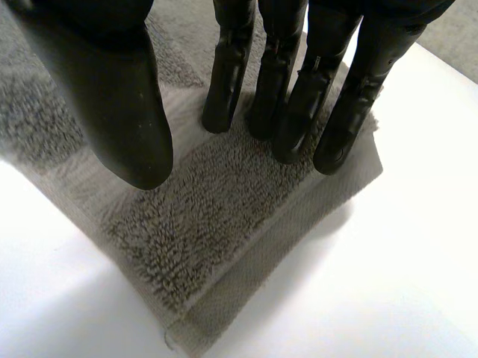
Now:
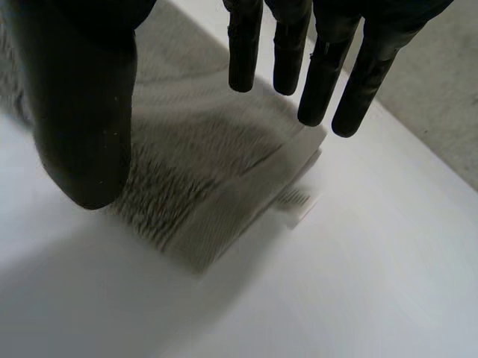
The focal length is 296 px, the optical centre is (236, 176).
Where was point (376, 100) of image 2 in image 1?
[435, 56]
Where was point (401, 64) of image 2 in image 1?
[465, 12]
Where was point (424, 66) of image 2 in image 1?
out of view
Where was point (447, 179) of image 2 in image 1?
out of view
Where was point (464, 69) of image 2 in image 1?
out of view
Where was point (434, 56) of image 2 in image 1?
out of view
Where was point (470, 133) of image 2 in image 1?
out of view
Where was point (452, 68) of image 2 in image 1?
out of view
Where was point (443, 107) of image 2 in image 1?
out of view
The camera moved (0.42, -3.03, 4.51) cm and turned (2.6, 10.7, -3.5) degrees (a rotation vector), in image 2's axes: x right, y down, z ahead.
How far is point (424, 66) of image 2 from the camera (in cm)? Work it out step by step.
Match in image 1: out of view, so can't triangulate
Depth ~ 52.6 cm
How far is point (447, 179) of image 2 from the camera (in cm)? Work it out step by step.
Match in image 1: out of view, so can't triangulate
Depth ~ 47.8 cm
